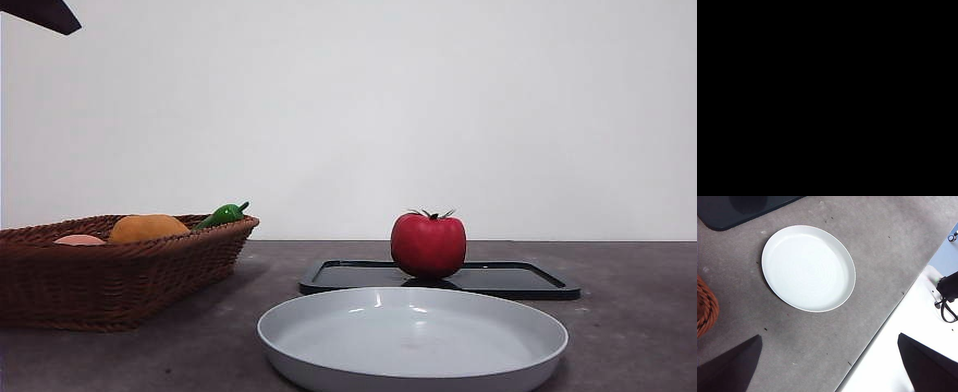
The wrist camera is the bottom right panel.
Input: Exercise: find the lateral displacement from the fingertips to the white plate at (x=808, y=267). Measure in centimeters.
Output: 4.6cm to the left
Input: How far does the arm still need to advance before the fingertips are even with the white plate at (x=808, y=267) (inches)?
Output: 10.3in
